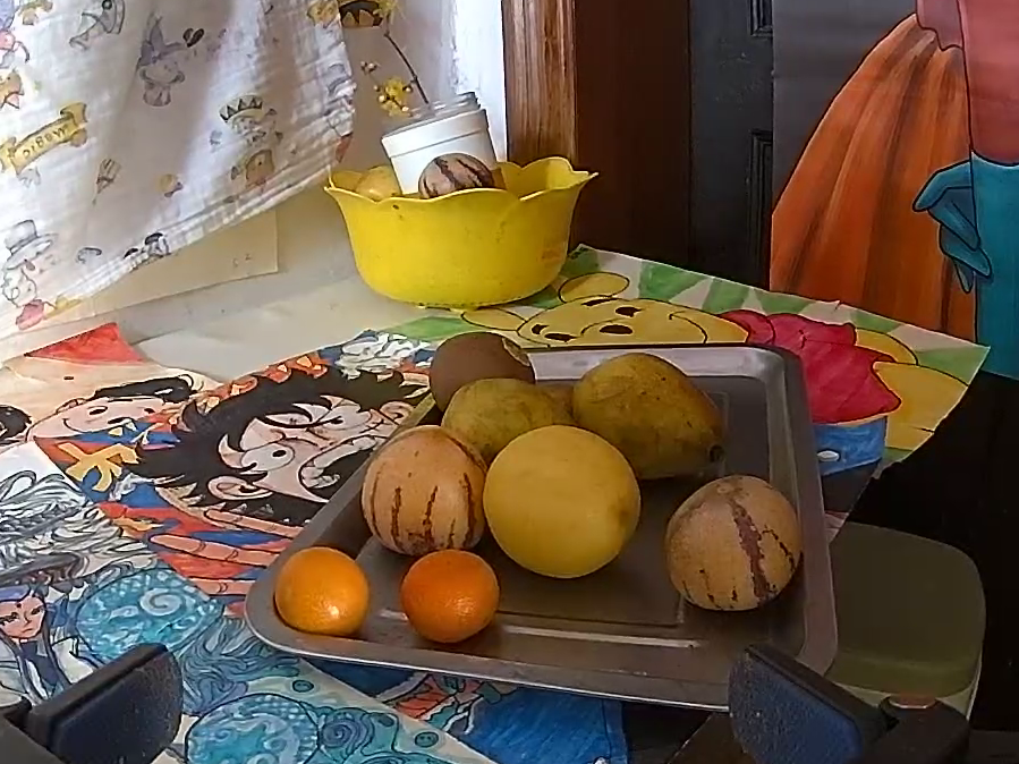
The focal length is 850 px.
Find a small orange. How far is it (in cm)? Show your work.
Location: (448, 588)
Edge pixels: (400, 596), (498, 596)
Apparent size = 498 - 400 = 98 px
True size ≈ 3.4 cm
Depth = focal length · true size / apparent size = 850 · 3.4 / 98 = 29.5 cm
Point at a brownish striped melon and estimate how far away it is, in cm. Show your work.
Location: (423, 481)
Edge pixels: (362, 491), (482, 491)
Apparent size = 482 - 362 = 120 px
True size ≈ 4.8 cm
Depth = focal length · true size / apparent size = 850 · 4.8 / 120 = 34.0 cm
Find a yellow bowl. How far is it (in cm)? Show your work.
Location: (480, 246)
Edge pixels: (351, 243), (569, 228)
Apparent size = √((569 - 351)² + (243 - 228)²) = 219 px
True size ≈ 16.8 cm
Depth = focal length · true size / apparent size = 850 · 16.8 / 219 = 65.2 cm
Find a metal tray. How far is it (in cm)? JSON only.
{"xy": [618, 635], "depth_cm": 28.4}
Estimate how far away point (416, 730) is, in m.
0.25
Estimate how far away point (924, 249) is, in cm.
74.5
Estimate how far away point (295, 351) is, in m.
0.60
